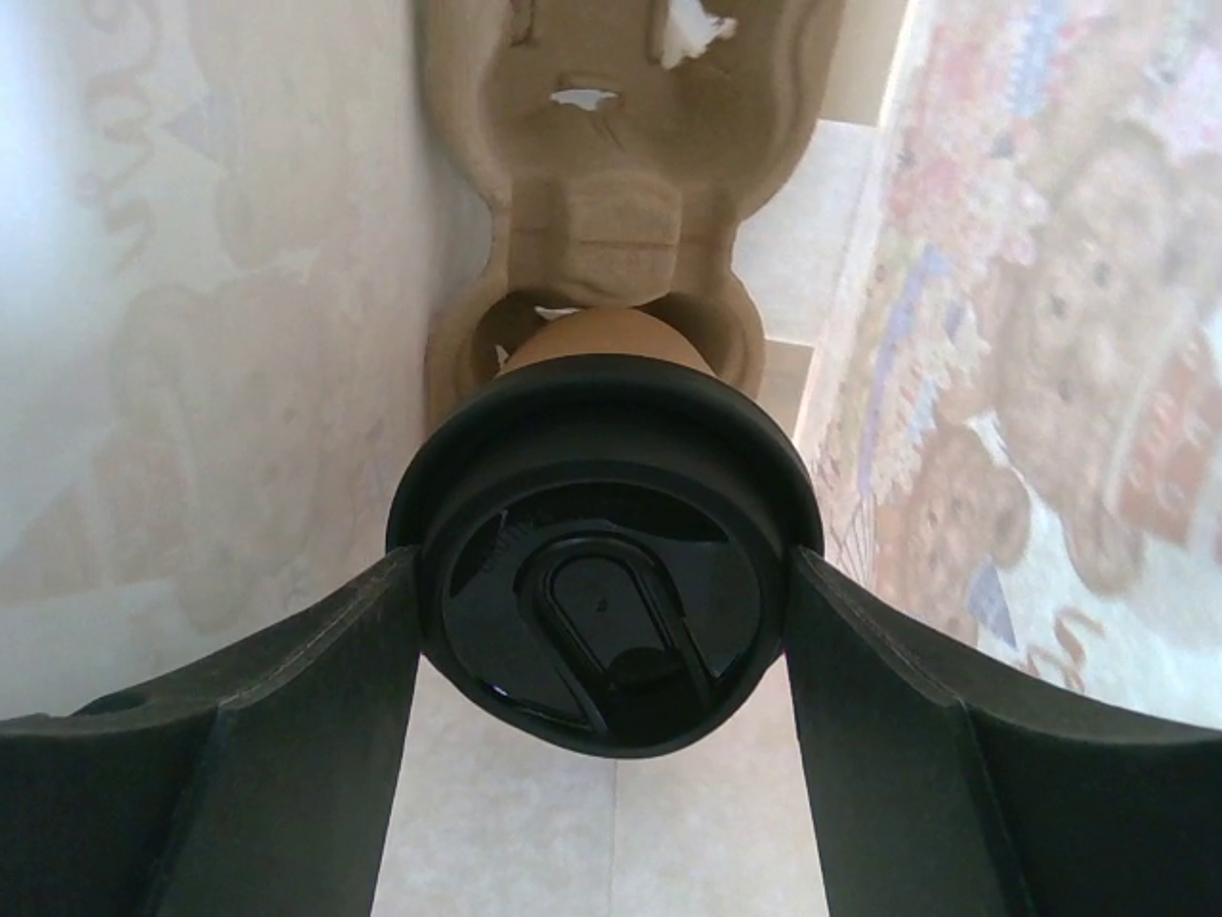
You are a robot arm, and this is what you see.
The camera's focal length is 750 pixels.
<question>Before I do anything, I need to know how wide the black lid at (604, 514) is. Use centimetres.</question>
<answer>Looks like 7.5 cm.</answer>
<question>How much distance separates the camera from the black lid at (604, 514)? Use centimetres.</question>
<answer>About 13.1 cm from the camera.</answer>
